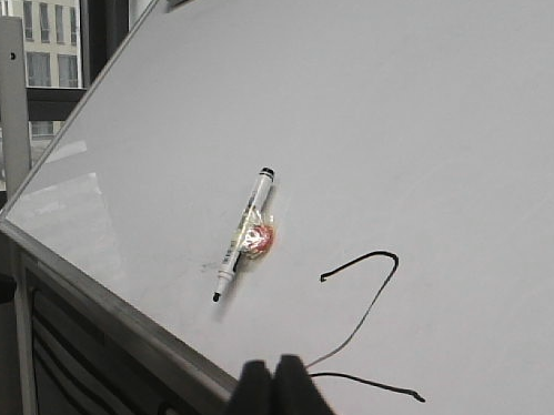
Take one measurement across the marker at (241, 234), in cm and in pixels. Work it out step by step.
Physical size ≈ 13.5 cm
Opposite edges: (214, 301), (269, 169)
Apparent size = √((269 - 214)² + (301 - 169)²) = 143 px
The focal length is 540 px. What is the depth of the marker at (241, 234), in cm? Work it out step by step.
Depth = focal length · physical size / apparent size = 540 · 13.5 / 143 = 51.0 cm
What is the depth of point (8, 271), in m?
1.035
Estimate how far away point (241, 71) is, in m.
0.653
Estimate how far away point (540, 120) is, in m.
0.396
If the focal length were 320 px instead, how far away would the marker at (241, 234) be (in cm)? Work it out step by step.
Depth = focal length · physical size / apparent size = 320 · 13.5 / 143 = 30.2 cm
